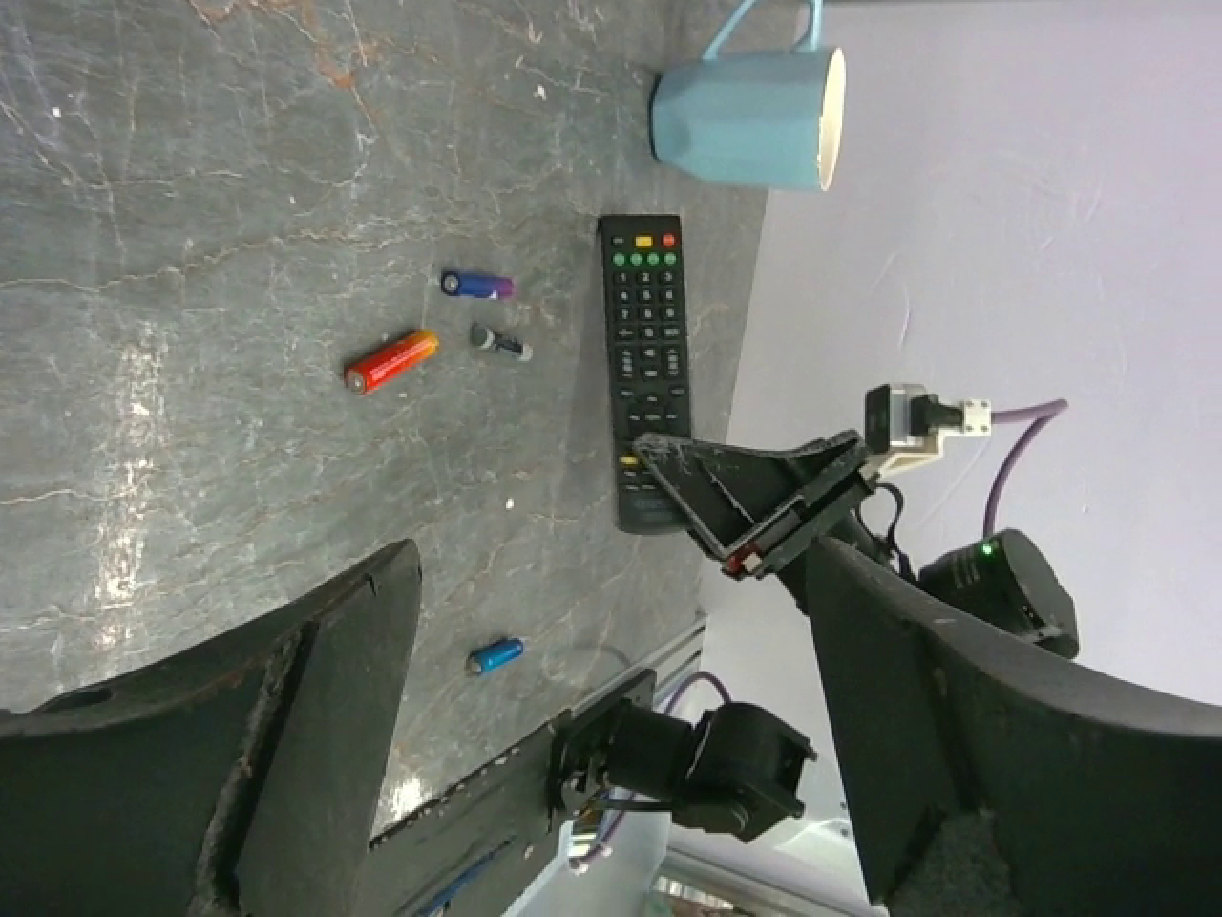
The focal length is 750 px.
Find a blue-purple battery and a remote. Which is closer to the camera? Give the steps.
Blue-purple battery: pixel (455, 281), depth ≈ 30.6 cm
Remote: pixel (642, 247), depth ≈ 44.7 cm
Depths: 30.6 < 44.7
Closer to the camera: blue-purple battery
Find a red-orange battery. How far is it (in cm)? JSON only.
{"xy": [379, 367], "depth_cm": 27.0}
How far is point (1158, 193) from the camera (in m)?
0.727
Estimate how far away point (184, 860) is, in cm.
6.7
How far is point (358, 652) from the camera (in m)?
0.114
